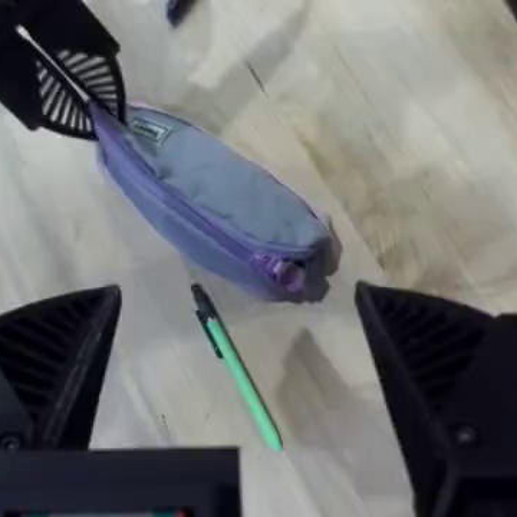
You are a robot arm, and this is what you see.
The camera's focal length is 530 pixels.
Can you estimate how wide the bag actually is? I'd say 82 mm.
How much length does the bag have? 206 mm or so.
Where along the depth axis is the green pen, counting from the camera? I'd say 429 mm.
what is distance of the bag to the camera 344 mm.
